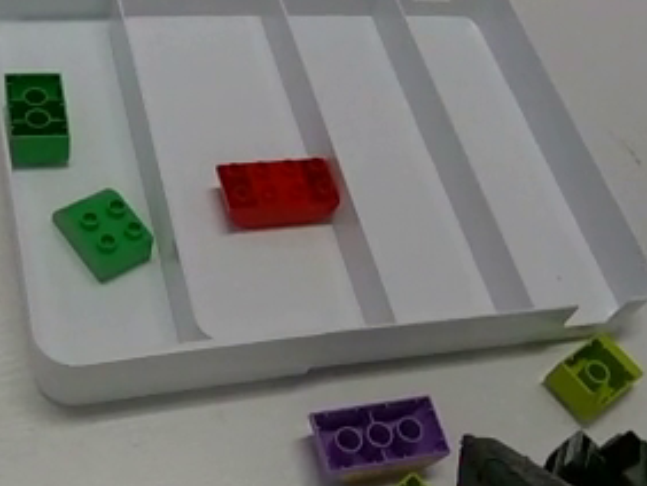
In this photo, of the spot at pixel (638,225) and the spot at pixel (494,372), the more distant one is the spot at pixel (638,225).
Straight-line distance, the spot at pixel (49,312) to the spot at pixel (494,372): 0.238m.
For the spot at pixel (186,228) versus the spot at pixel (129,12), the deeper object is the spot at pixel (129,12).
